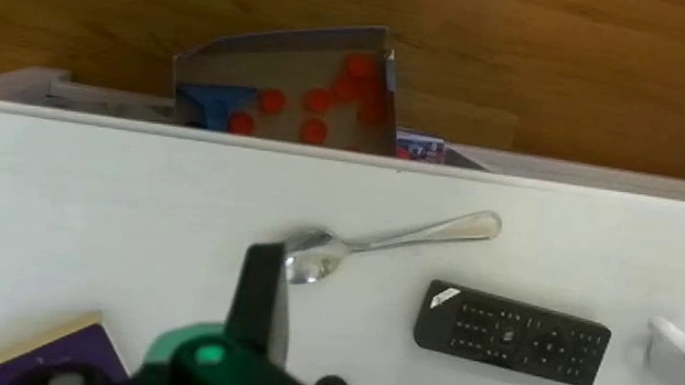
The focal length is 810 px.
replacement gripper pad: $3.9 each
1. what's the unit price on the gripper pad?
$3.9
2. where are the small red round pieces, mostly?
In the open box
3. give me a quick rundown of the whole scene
A dark gripper is over a white surface holding a metal spoon and a black remote, with the corner of a purple item at lower left and part of a white object at the right edge. Beyond the surface's edge is an open box with red round pieces and something blue in it. Wood-look flooring shows at the top.
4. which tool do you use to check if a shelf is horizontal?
A spirit level
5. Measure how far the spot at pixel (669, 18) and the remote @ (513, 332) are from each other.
I get 36.5 in.
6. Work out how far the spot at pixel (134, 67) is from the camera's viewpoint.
Roughly 49.8 in from the viewpoint.
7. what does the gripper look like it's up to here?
Probably reaching for the spoon
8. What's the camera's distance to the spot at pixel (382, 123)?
44.6 in from the camera.
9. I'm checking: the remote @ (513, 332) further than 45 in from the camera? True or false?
False
